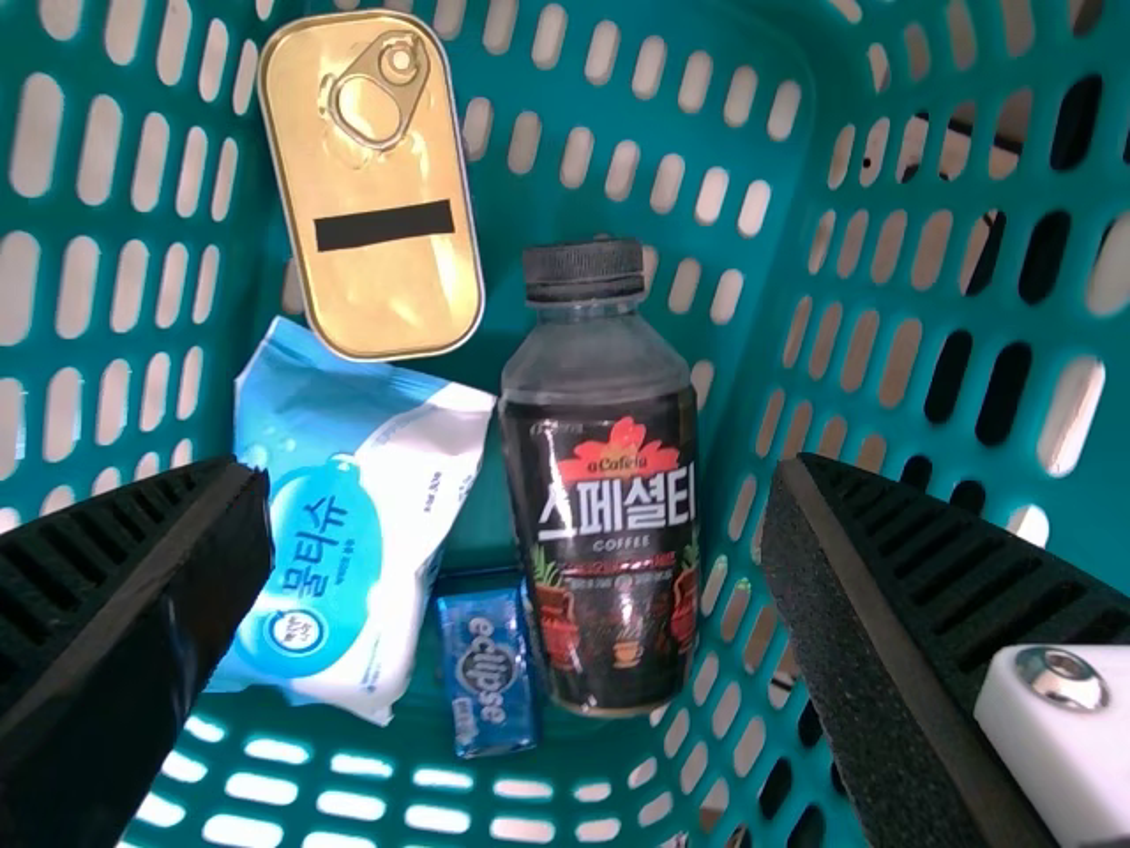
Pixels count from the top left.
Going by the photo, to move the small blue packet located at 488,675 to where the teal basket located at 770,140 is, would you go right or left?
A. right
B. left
A. right

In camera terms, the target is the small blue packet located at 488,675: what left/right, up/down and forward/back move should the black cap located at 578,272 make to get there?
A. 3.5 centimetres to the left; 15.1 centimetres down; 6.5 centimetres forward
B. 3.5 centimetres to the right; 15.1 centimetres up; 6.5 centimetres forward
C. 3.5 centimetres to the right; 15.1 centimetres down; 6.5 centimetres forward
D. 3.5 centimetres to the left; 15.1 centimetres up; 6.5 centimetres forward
A. 3.5 centimetres to the left; 15.1 centimetres down; 6.5 centimetres forward

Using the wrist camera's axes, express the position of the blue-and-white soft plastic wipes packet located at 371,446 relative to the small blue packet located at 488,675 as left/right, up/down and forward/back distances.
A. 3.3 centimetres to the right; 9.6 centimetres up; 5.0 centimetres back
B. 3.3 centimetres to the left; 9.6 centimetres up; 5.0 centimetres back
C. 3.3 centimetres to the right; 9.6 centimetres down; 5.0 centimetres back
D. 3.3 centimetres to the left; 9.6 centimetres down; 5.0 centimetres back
B. 3.3 centimetres to the left; 9.6 centimetres up; 5.0 centimetres back

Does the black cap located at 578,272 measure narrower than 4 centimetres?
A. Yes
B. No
A. Yes

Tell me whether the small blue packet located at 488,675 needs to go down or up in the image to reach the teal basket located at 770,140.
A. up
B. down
A. up

